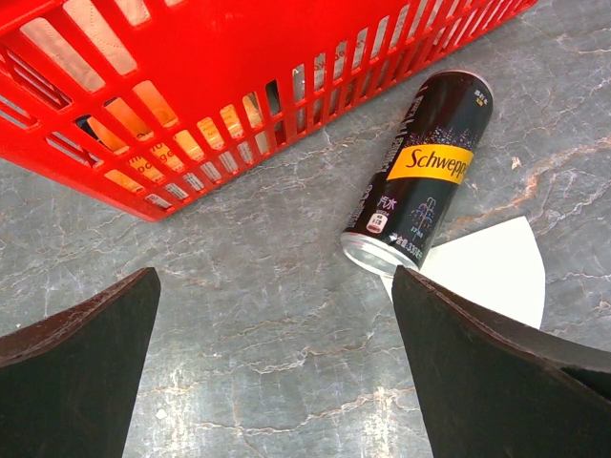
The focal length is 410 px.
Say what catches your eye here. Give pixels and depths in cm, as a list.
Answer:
- white paper fan (494, 272): 30.5 cm
- basket (163, 86): 18.5 cm

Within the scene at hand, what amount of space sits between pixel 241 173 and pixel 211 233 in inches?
2.09

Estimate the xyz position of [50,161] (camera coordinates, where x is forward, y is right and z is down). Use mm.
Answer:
(184, -120, -31)

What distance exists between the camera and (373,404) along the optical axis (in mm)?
281

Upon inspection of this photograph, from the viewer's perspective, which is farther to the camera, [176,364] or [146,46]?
[176,364]

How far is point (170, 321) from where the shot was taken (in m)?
0.303

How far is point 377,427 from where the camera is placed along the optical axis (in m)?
0.276

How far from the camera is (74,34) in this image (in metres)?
0.134

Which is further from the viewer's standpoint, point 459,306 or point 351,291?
point 351,291

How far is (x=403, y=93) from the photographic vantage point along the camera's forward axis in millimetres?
353

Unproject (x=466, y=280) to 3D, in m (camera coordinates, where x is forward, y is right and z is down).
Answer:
(0.304, 0.116, 0.037)

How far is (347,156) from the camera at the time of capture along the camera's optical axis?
33.8 centimetres

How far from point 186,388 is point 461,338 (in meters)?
0.243

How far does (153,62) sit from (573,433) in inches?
7.07

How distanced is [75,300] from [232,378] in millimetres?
139

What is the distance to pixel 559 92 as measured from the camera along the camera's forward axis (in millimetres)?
348

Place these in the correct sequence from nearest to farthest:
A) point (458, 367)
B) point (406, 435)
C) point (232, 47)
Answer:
point (458, 367)
point (232, 47)
point (406, 435)

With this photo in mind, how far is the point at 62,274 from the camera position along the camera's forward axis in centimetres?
31.7
